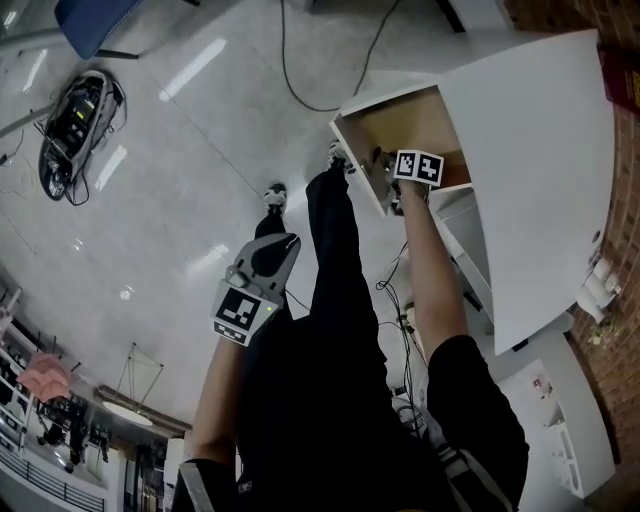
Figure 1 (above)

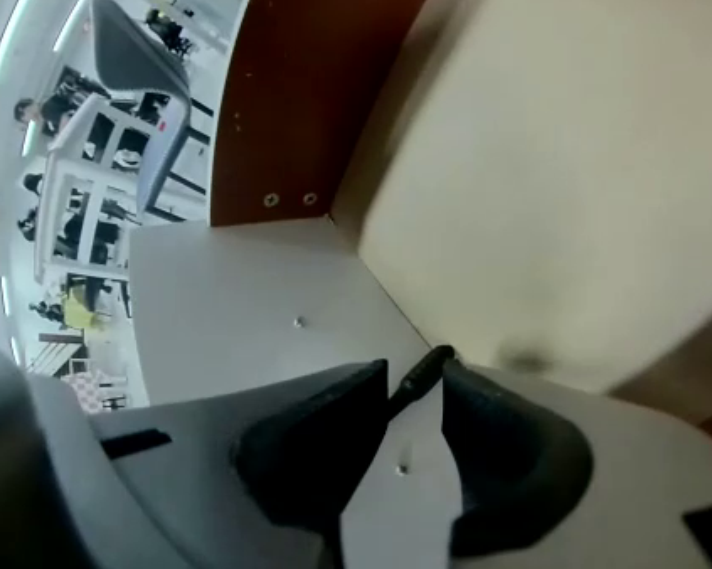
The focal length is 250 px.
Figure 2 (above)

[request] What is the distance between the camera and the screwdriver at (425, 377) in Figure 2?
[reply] 0.134m.
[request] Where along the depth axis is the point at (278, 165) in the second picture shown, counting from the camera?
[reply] 0.149m.
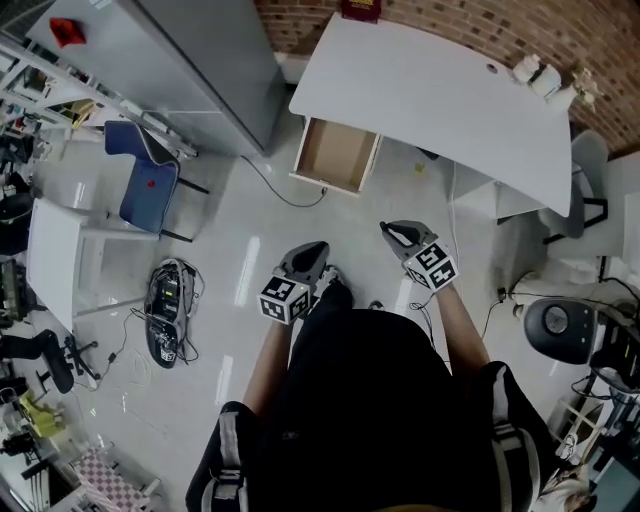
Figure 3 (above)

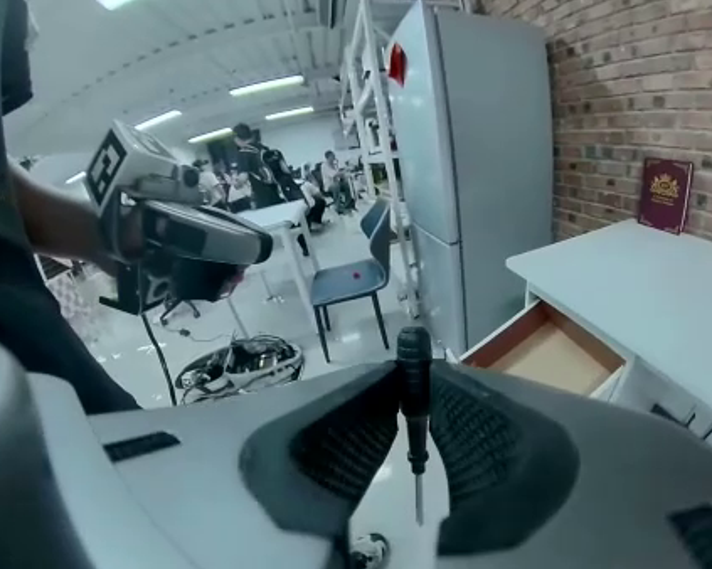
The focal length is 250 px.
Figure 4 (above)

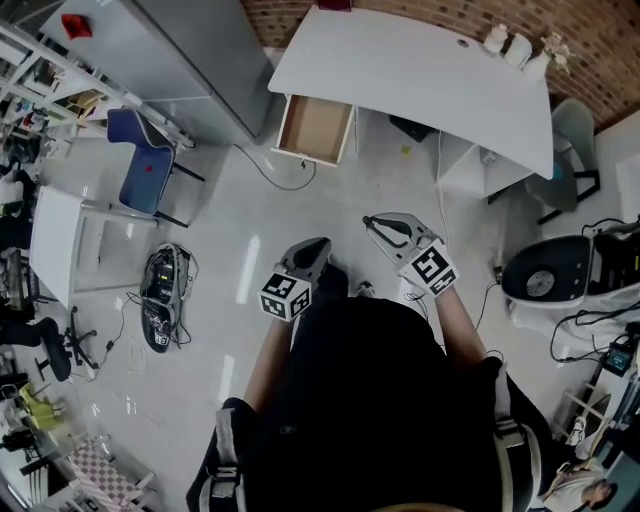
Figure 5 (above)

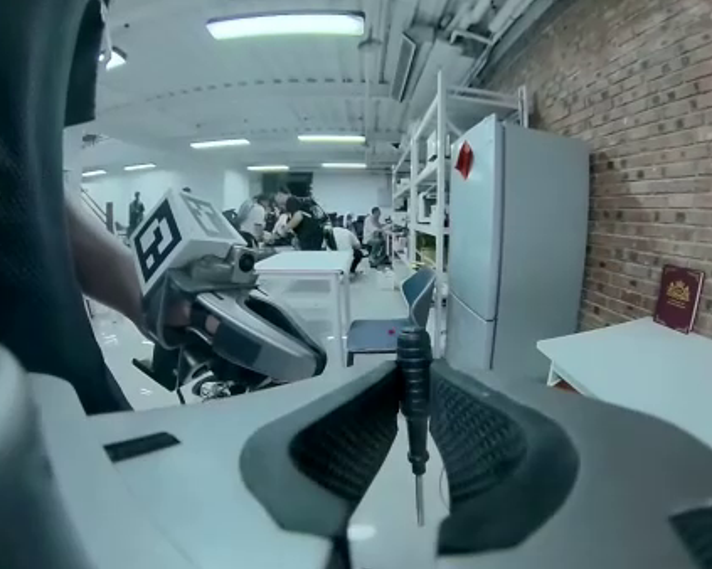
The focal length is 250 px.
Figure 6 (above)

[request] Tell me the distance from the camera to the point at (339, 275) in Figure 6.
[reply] 1.523m.
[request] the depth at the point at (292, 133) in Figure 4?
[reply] 3.942m.
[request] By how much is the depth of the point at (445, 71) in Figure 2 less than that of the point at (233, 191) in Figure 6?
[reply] 4.314m.
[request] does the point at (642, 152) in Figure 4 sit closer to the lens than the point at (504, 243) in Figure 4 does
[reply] Yes.
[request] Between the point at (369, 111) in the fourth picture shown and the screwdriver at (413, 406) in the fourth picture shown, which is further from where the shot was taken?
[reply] The point at (369, 111) in the fourth picture shown.
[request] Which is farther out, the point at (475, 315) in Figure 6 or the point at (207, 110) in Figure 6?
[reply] The point at (207, 110) in Figure 6.
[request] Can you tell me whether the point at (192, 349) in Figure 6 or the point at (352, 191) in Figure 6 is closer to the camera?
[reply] The point at (192, 349) in Figure 6.
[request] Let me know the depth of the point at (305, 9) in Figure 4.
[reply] 1.782m.
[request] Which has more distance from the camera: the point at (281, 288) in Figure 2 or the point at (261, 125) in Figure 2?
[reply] The point at (281, 288) in Figure 2.
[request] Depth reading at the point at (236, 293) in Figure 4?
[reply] 2.442m.
